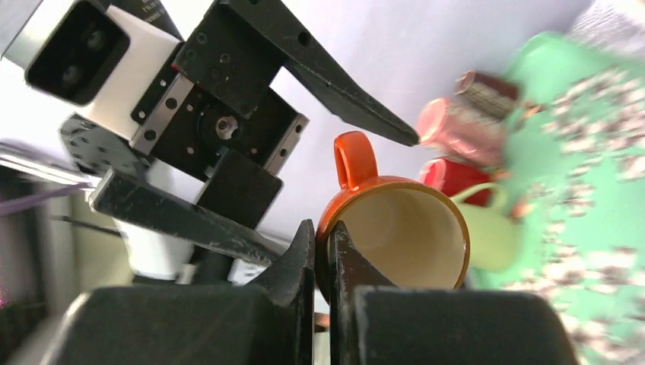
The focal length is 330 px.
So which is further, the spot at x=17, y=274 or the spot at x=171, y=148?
spot at x=17, y=274
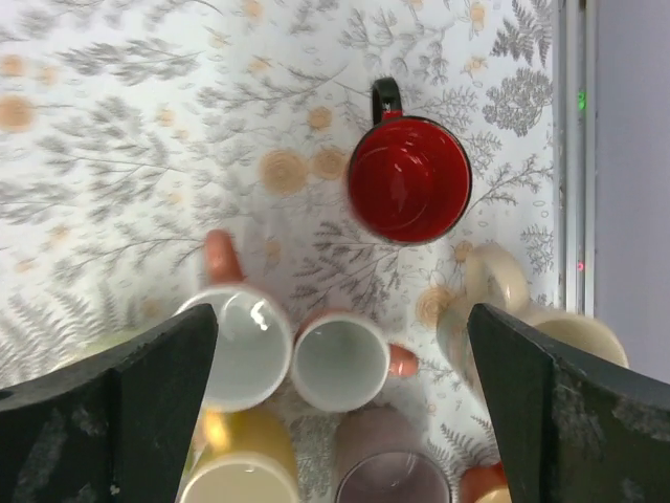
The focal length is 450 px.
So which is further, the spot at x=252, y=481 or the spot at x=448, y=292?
spot at x=448, y=292
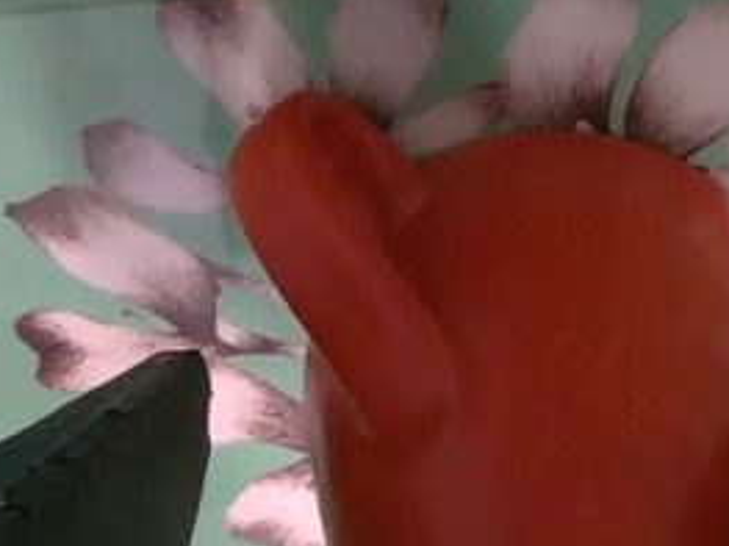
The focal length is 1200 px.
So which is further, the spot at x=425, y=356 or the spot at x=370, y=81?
spot at x=370, y=81
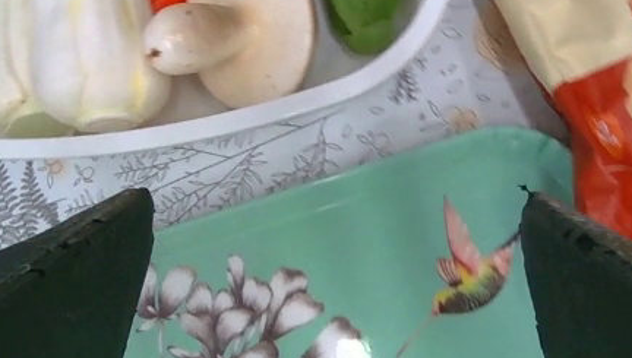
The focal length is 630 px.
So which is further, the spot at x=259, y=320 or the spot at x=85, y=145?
spot at x=259, y=320
